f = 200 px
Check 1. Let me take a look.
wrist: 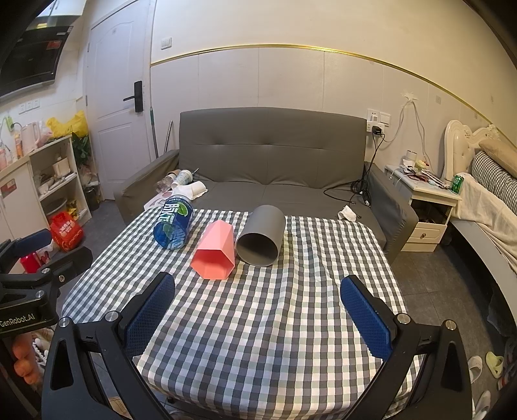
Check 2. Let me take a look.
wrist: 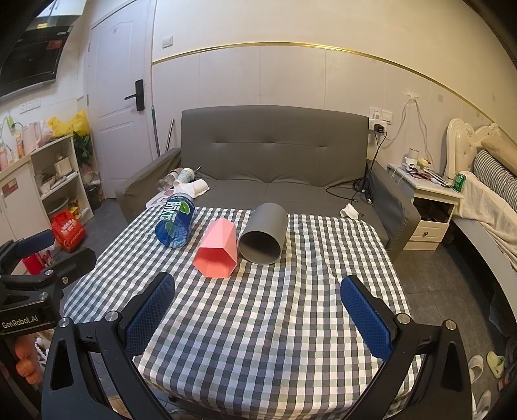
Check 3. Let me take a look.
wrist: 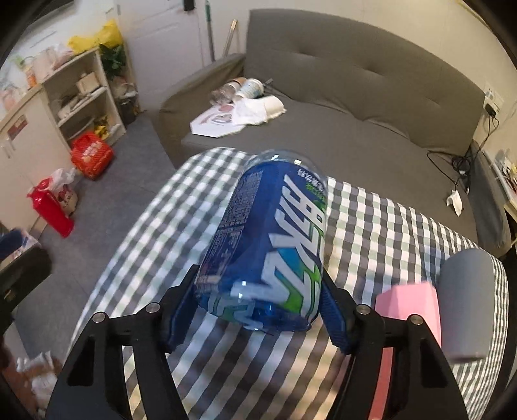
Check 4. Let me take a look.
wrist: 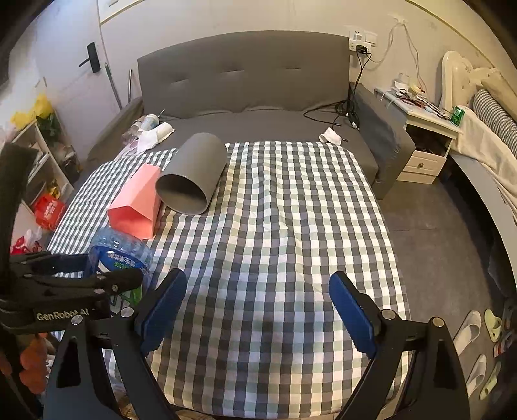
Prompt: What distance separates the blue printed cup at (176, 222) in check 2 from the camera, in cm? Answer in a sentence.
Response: The distance between the lens and the blue printed cup at (176, 222) in check 2 is 33.0 centimeters.

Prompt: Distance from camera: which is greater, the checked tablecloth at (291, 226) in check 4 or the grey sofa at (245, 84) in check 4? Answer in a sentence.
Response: Seen from the camera, of the checked tablecloth at (291, 226) in check 4 and the grey sofa at (245, 84) in check 4 the further one is the grey sofa.

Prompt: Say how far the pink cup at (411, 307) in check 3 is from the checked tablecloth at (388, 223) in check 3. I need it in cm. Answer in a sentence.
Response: The vector from the pink cup at (411, 307) in check 3 to the checked tablecloth at (388, 223) in check 3 has a length of 10.9 centimeters.

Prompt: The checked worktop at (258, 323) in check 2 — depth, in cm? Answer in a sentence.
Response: The checked worktop at (258, 323) in check 2 has a depth from the camera of 23.5 centimeters.

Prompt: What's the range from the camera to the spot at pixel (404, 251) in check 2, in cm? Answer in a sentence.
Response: The camera is separated from the spot at pixel (404, 251) in check 2 by 104.4 centimeters.

